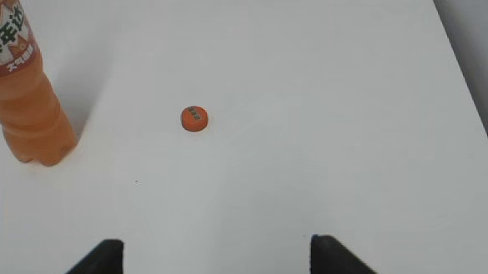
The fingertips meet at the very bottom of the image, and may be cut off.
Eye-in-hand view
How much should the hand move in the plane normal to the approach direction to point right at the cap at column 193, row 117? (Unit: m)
0.021 m left; 0.045 m down
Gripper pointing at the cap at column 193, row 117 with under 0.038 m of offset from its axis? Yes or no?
no
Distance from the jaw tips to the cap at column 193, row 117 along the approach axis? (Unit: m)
around 0.335 m
